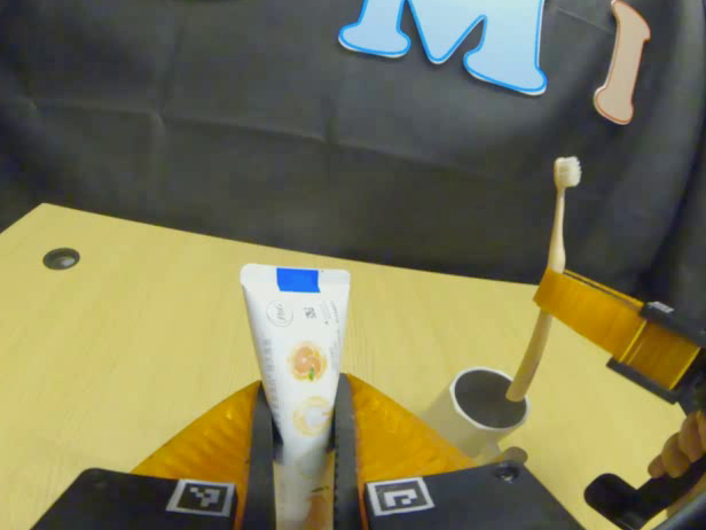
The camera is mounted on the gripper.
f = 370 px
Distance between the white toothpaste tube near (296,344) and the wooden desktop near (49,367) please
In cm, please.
36.6cm
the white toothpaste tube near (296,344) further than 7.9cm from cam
Yes
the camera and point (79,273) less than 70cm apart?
Yes
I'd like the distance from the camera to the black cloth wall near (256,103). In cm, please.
61.2cm
